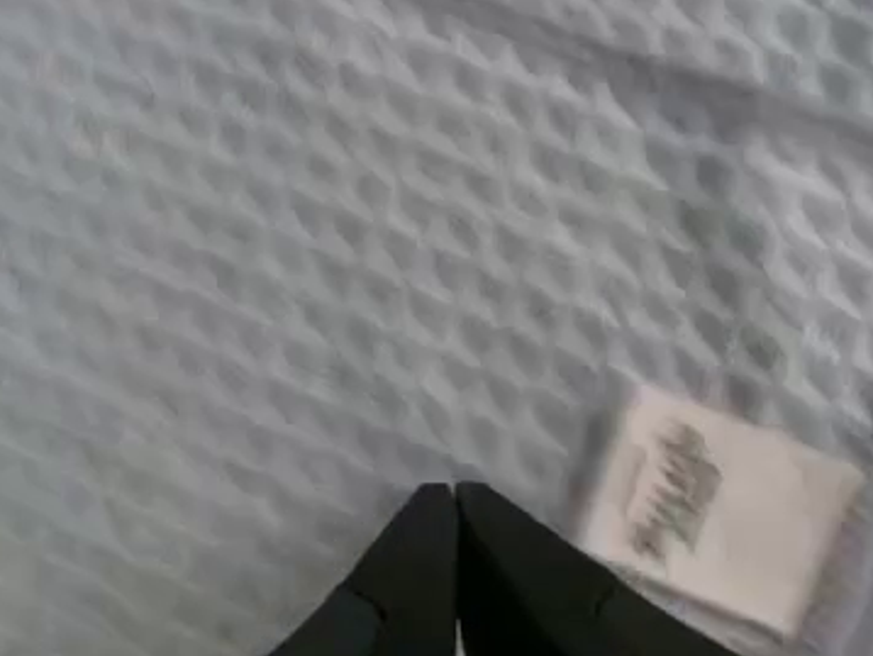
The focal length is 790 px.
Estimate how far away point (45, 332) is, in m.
0.131
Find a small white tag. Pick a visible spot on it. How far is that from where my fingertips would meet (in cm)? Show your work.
Where the fingertips would meet: at (455, 513), depth ≈ 10.9 cm
Small white tag: at (718, 508), depth ≈ 11.5 cm
Ahead = object depth - fingertip depth = 11.5 - 10.9 = 0.6 cm
Right of the fingertips ≈ 3.9 cm
Down from the fingertips ≈ 0.0 cm
Distance = sqrt(ahead^2 + right^2 + down^2) = sqrt(0.6^2 + 3.9^2 + 0.0^2) = 3.9 cm
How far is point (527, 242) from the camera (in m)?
0.120
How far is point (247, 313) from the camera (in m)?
0.127
